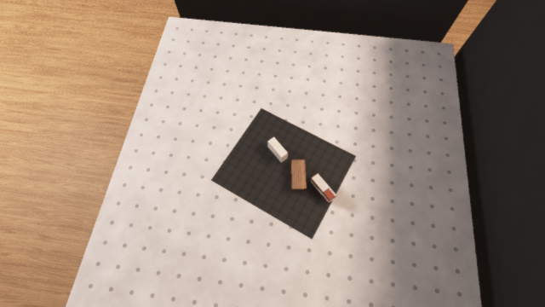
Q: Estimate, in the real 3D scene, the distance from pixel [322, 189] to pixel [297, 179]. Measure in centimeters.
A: about 6.3 cm
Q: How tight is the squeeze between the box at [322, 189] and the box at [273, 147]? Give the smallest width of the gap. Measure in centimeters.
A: about 8.3 cm
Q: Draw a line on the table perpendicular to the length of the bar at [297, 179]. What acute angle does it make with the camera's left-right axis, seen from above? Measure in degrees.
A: about 2°
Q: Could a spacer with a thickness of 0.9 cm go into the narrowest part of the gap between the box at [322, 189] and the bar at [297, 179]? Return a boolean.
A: true
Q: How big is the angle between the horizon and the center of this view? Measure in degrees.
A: about 66°
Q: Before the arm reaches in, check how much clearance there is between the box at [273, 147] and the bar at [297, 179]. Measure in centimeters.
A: about 1.6 cm
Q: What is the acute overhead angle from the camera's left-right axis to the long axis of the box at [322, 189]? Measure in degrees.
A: about 53°
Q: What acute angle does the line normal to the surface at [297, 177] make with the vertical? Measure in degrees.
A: about 0°
